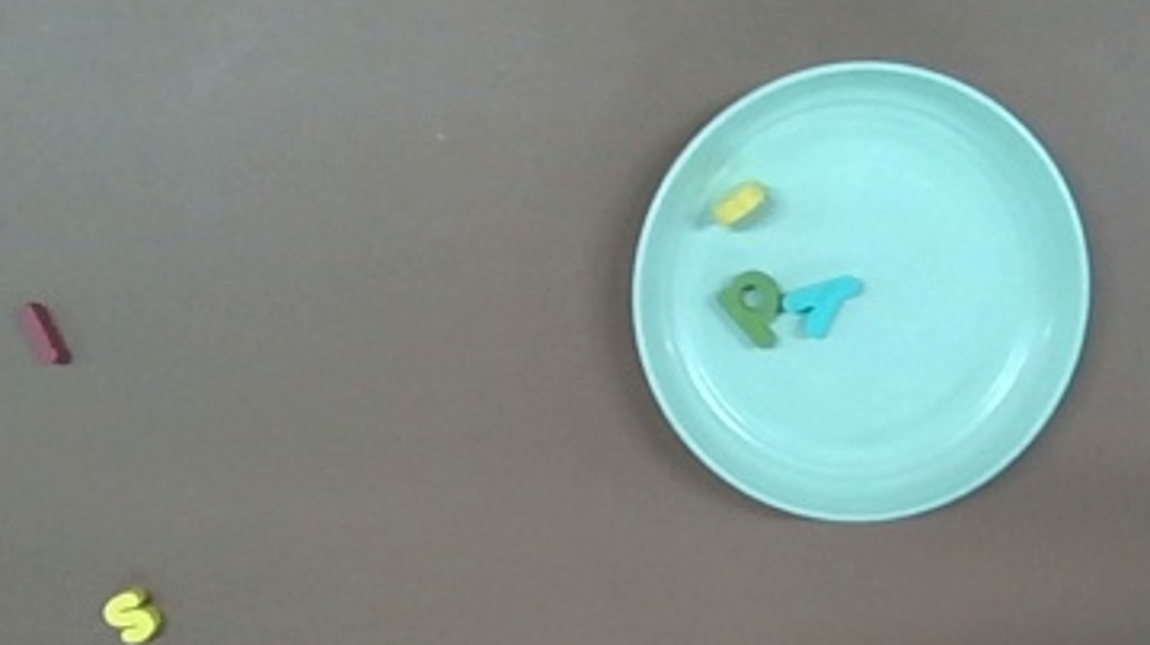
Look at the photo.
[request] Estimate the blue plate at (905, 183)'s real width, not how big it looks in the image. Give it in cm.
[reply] 19.8 cm or so.
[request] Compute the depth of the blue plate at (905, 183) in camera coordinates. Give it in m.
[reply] About 0.544 m from the camera.
